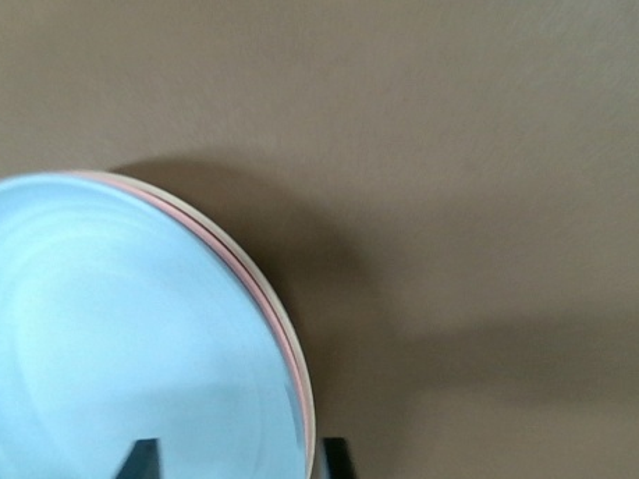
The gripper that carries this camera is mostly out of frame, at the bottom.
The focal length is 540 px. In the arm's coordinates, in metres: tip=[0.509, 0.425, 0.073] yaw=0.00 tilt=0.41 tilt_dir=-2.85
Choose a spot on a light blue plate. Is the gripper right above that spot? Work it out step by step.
Light blue plate: pixel (74, 329)
Spot straight below the gripper: (286, 407)
Gap right in the image ~ -0.097 m
Gap up in the image ~ 0.019 m
Image right, in the arm's axes = (cos(yaw), sin(yaw)) = (cos(0.00), sin(0.00)) = (1.000, 0.000)
Image up, in the arm's axes = (-sin(yaw), cos(yaw)) = (0.000, 1.000)
Move = gap right * image right + gap up * image up = -0.097 * (1.000, 0.000) + 0.019 * (0.000, 1.000) = (-0.097, 0.019) m
Goal = tip + move = (0.509, 0.425) + (-0.097, 0.019) = (0.412, 0.444) m
Length of the move = sqrt((-0.097)**2 + 0.019**2) = 0.099 m
Lined up (within 0.02 m)? 0.099 >= 0.02, so no
